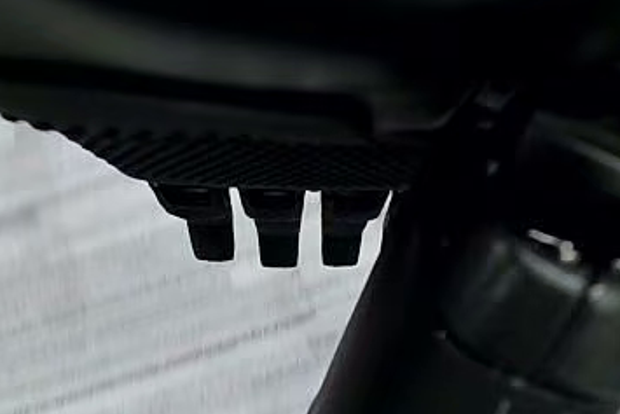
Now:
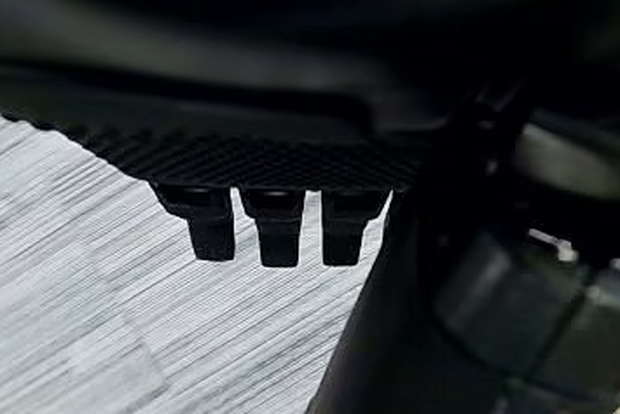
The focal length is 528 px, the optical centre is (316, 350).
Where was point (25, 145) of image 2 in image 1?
hidden
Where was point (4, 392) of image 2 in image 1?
[161, 287]
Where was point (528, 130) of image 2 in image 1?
on the gripper
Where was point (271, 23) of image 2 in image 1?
on the gripper
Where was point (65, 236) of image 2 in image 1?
hidden
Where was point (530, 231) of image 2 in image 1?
on the gripper
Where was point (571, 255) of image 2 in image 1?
on the gripper
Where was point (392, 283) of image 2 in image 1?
on the gripper
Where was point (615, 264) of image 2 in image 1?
on the gripper
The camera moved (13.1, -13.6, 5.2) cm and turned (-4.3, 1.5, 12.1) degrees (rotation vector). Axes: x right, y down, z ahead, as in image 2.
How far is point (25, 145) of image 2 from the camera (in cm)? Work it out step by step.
In image 1: hidden, so can't triangulate
Estimated depth ≈ 65.9 cm
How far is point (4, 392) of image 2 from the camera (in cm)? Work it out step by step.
In image 1: (161, 287)
Lens distortion: small
Without the rotation = (161, 287) rotated by (4.3, -1.5, -12.1) degrees = (130, 282)
Parallax in x = 130 - 4 = 126 px
Pixels from centre = 130 - 316 = -186 px
Depth = (focal length * move right - pixels from centre * move ahead) / parallax = (528 * 13.1 - (-186) * 5.2) / 126 = (6916.8 - (-967.2)) / 126 = 7884 / 126 = 62.6 cm
